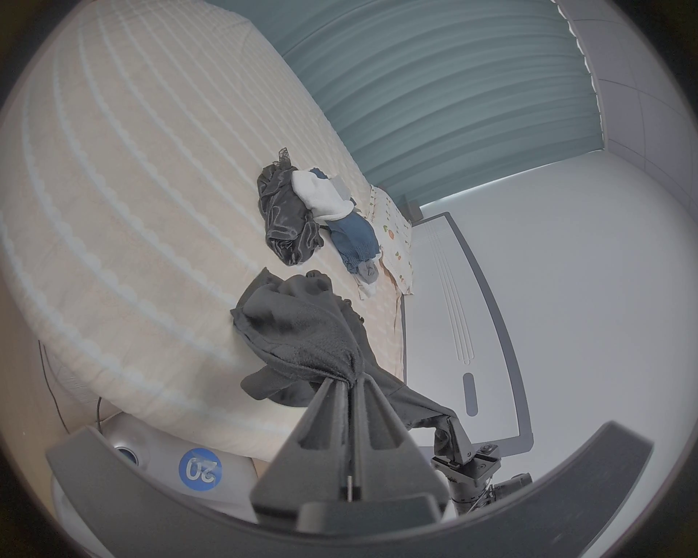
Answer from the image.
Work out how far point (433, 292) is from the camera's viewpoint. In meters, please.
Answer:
I'd estimate 0.904 m.
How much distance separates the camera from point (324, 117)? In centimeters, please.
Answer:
93.2 cm, roughly.
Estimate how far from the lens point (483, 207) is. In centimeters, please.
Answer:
About 114.4 cm.
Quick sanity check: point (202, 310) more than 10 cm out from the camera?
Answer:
Yes.
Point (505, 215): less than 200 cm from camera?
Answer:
Yes.
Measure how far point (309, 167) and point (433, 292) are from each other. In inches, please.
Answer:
approx 31.2 in
